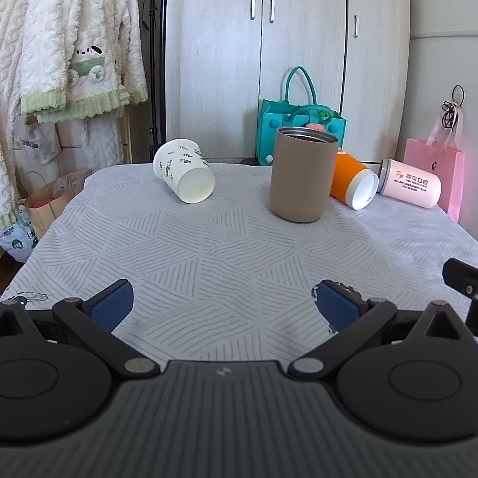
Am I right that the leaf-print paper cup at (180, 165) is wider than 2.7 centimeters? Return JSON.

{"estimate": true}

What width must the gripper clear to close on the tan cup at (305, 153)? In cm, please. Return JSON.

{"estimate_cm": 7.0}

Say how far the pink bottle at (401, 181) is from the tan cup at (305, 153). In cm, please. Return JSON.

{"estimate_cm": 21.4}

Based on this photo, what's the distance between the pink bag at (433, 157) and the leaf-print paper cup at (180, 165)? In cm, please. Return JSON.

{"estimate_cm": 95.9}

